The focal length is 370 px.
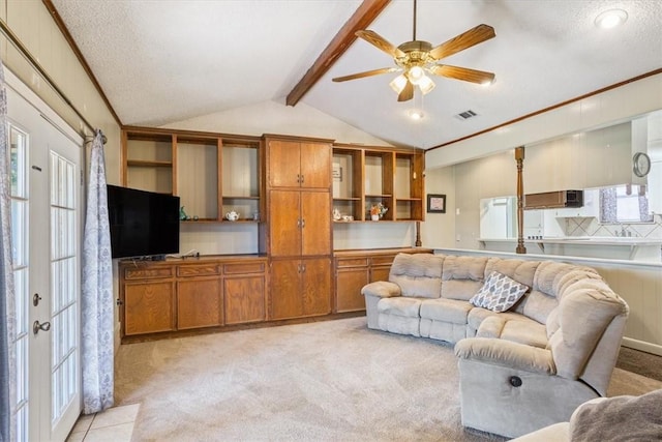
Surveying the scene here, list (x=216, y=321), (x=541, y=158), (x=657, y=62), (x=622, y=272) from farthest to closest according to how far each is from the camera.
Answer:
(x=541, y=158) → (x=216, y=321) → (x=622, y=272) → (x=657, y=62)

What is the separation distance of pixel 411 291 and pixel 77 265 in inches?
140

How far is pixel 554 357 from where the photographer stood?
217 cm

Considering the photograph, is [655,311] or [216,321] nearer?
[655,311]

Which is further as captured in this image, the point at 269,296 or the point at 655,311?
the point at 269,296

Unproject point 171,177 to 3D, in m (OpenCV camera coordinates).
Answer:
(-2.19, -0.60, 5.03)

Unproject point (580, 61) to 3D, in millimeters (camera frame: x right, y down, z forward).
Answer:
(2293, -1462, 3371)

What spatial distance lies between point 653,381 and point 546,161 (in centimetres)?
473

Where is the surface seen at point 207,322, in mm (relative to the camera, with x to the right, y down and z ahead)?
(-1566, 1284, 4652)

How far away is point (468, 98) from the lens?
444cm

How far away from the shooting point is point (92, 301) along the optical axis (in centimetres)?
264

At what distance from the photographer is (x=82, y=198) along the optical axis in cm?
271

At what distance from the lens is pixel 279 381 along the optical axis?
3.14 metres

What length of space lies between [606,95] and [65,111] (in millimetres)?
4701

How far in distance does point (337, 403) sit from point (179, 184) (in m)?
3.68

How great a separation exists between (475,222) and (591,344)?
5.53 m

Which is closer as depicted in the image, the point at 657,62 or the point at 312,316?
the point at 657,62

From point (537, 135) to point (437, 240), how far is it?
2.92m

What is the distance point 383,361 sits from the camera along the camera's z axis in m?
3.56

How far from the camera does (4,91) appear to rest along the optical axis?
128cm

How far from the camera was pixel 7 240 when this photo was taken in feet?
4.10

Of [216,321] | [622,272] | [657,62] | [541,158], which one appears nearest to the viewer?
[657,62]

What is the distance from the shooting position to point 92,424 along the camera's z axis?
2.52 metres
